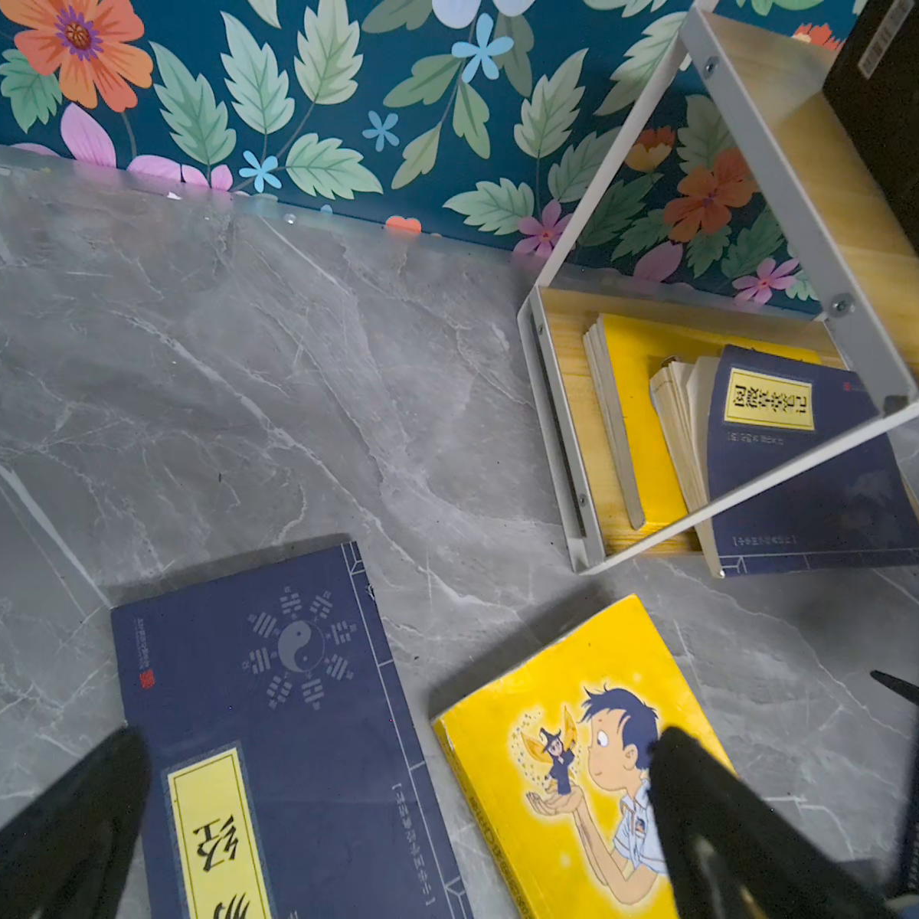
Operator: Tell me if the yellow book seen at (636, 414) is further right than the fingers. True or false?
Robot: true
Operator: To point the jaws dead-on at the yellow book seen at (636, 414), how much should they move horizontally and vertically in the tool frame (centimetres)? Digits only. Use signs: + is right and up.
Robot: 15.8, -3.5
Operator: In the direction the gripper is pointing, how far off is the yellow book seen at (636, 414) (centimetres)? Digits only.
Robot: 25.2
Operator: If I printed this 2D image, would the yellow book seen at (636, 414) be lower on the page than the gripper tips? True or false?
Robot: false
